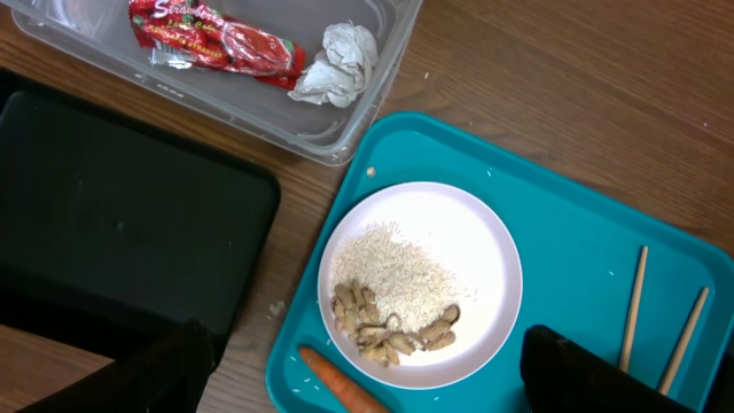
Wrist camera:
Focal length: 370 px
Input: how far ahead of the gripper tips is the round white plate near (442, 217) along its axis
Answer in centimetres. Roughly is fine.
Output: 24 centimetres
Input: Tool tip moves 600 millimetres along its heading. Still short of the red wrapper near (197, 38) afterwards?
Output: no
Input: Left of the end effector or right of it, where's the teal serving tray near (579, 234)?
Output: right
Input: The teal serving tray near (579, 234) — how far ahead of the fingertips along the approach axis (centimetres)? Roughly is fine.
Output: 25 centimetres
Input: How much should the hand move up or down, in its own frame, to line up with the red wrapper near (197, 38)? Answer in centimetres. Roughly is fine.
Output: up by 6 centimetres
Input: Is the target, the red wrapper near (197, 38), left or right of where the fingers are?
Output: left
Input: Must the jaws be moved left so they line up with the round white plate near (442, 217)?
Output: no
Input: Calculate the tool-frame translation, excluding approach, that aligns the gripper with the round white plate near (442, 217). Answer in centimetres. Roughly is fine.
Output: right by 7 centimetres, down by 9 centimetres
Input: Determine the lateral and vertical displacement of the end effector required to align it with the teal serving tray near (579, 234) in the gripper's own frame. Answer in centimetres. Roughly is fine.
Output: right by 21 centimetres, down by 11 centimetres
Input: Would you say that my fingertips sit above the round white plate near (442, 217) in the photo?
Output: no
